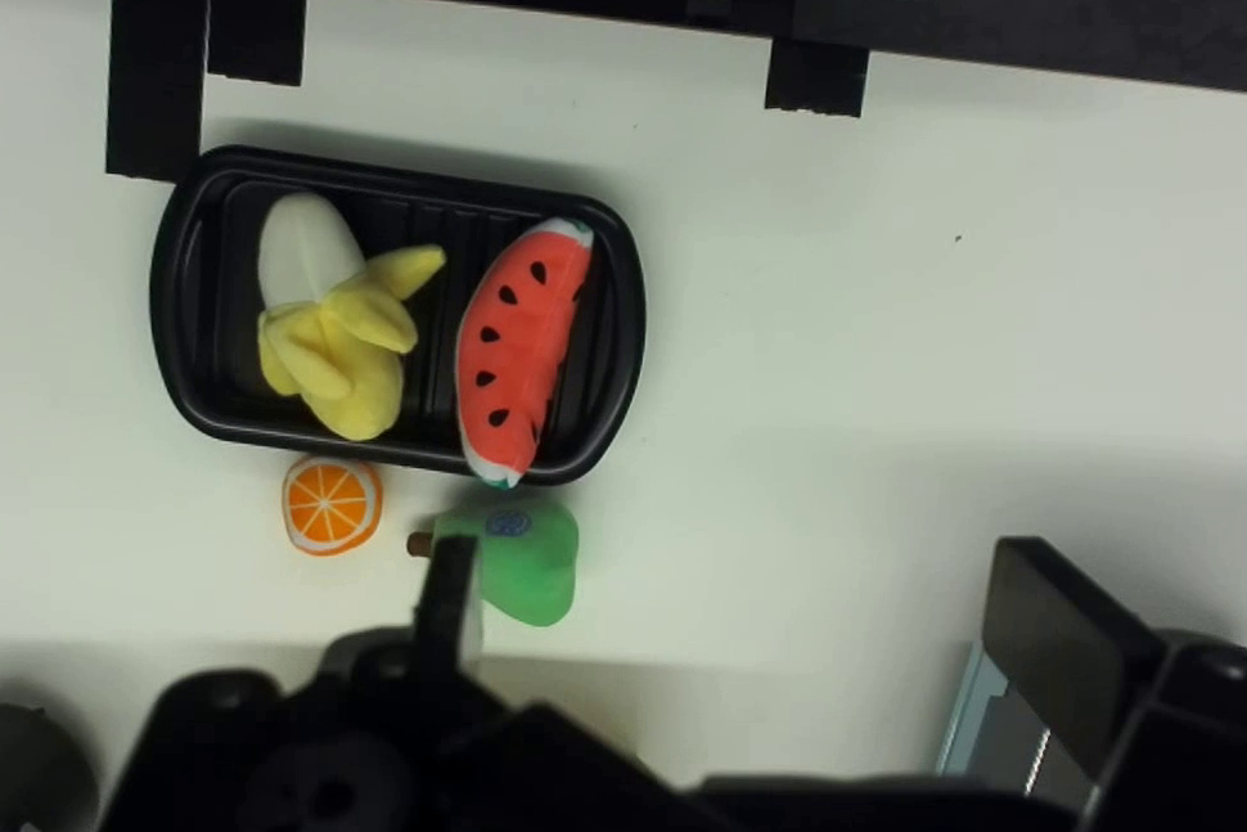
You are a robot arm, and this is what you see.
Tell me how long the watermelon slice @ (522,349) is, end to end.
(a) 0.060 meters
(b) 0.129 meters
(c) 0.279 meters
b
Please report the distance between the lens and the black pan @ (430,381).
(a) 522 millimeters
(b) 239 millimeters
a
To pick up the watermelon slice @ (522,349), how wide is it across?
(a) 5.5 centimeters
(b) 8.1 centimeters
a
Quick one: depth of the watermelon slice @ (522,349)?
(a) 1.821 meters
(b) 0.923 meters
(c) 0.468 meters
c
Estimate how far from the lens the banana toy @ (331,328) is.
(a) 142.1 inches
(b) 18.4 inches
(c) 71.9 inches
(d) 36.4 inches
b
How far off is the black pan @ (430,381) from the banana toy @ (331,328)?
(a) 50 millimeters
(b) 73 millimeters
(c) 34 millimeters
b
